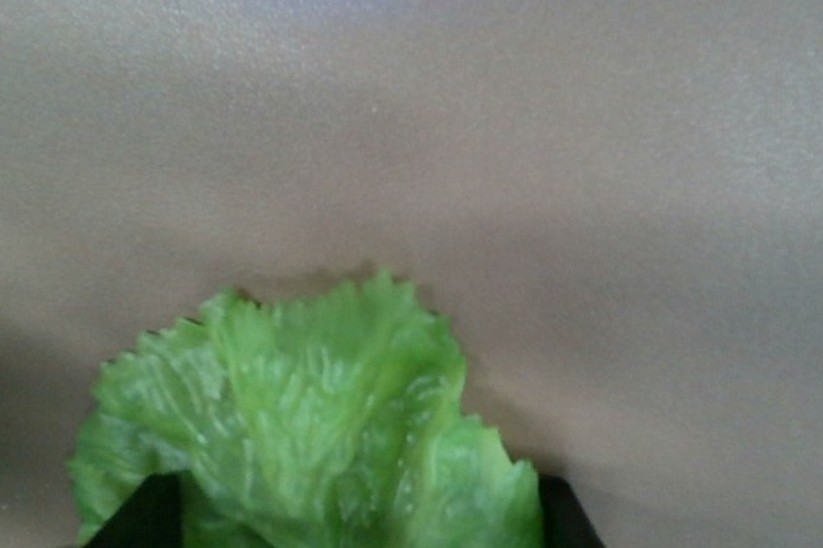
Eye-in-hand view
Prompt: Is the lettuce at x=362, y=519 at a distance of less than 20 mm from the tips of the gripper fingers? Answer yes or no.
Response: No.

